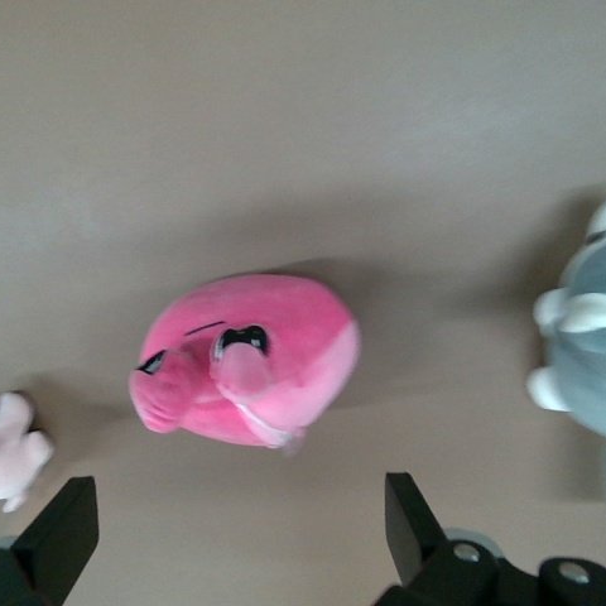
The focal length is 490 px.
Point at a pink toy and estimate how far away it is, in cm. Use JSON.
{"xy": [248, 359], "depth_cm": 29.8}
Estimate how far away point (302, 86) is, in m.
0.424
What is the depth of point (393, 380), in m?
0.477
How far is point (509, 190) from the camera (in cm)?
40.8
